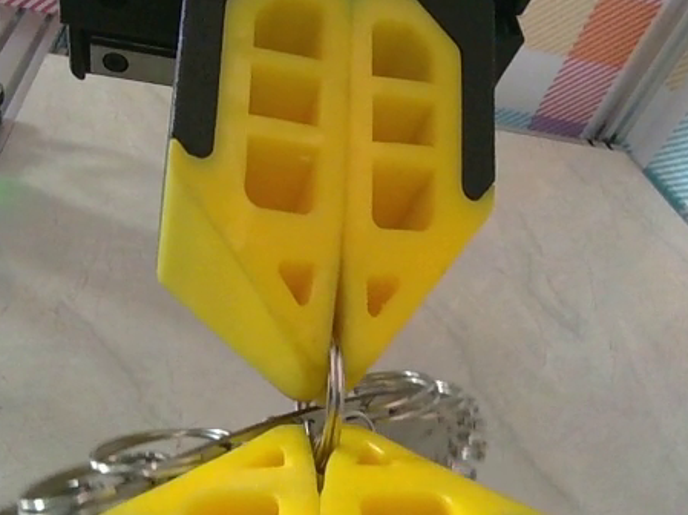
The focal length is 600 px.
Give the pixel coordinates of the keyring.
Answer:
[417, 402]

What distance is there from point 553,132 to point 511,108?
87mm

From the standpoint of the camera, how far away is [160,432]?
0.33 meters

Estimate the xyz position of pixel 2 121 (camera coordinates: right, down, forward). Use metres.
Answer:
(-0.287, -0.114, 0.484)

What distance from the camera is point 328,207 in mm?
87

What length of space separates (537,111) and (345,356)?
0.83m

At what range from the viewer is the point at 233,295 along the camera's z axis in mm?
85

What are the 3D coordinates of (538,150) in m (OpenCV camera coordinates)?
(0.232, -0.128, 0.728)

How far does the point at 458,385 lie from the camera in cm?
42.1

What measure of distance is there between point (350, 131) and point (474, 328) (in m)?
0.40

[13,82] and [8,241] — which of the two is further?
[13,82]

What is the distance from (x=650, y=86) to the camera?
0.81 metres

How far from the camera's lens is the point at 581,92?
2.727 feet

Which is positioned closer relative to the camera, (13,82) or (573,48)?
(13,82)

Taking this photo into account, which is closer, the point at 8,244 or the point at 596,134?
the point at 8,244

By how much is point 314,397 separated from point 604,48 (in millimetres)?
830

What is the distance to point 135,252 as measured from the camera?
42.2 centimetres

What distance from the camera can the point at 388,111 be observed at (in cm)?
9.5
